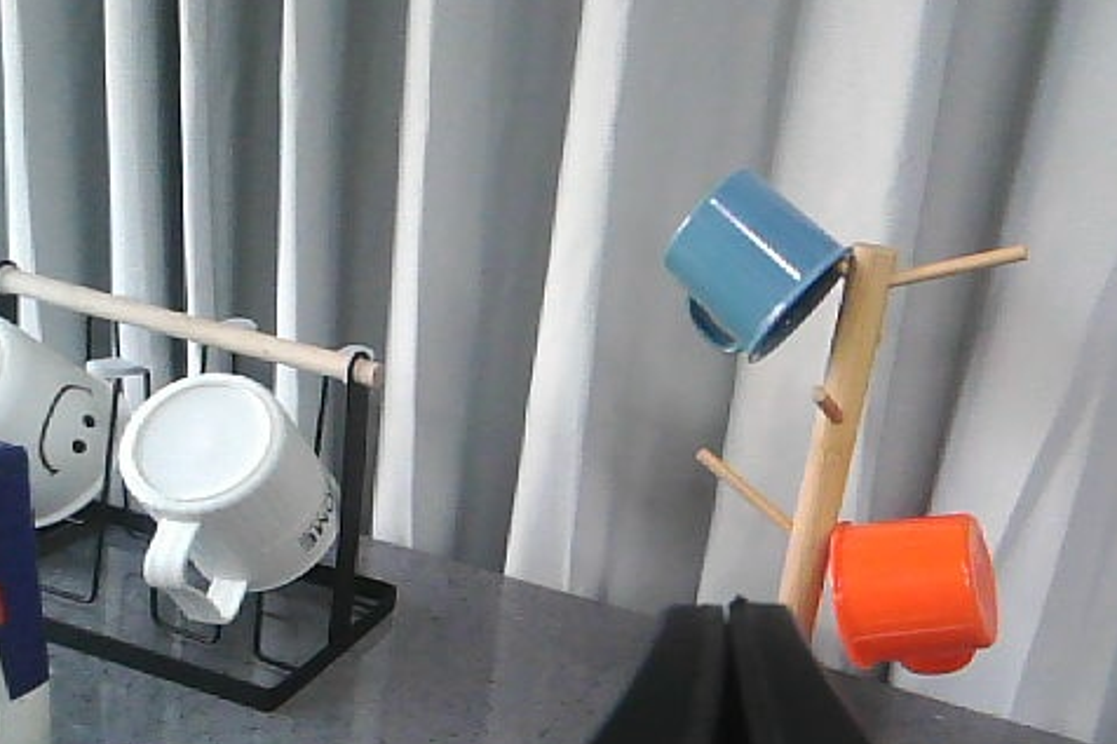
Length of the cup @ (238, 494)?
11.5 cm
